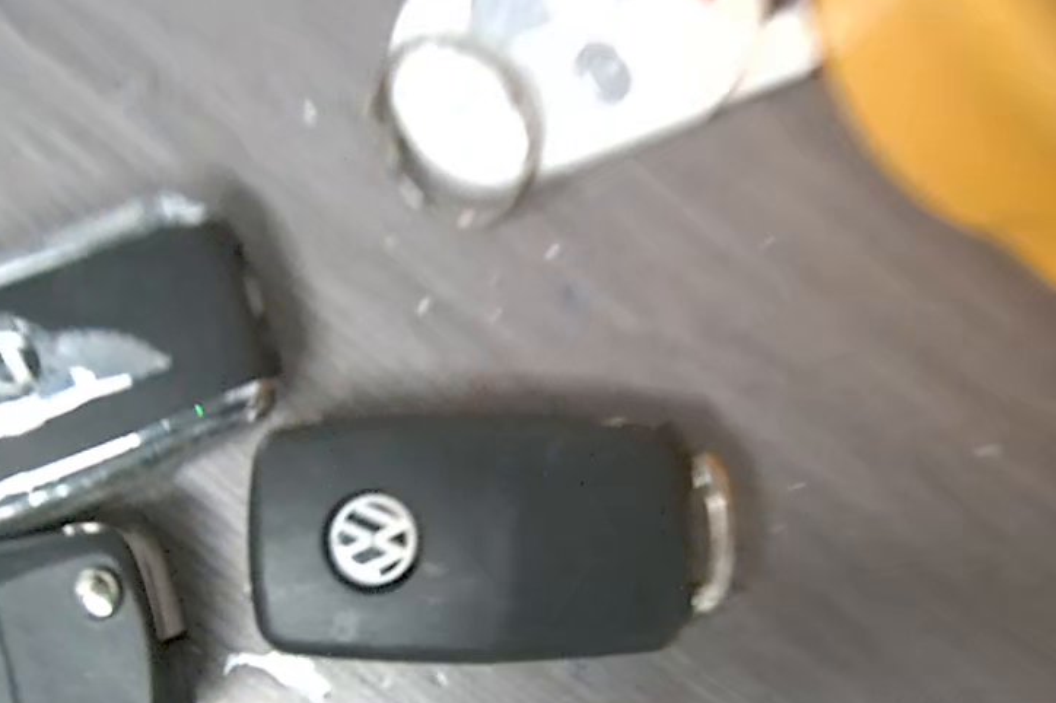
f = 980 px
1. How far into the scene is the car key at x=436, y=534, counting from the camera (cm)? Tell me briefly.
Somewhere near 13.7 centimeters.
2. Length of the car key at x=436, y=534 (cm)? Tell me briefly.
Best guess, 7.0 centimeters.
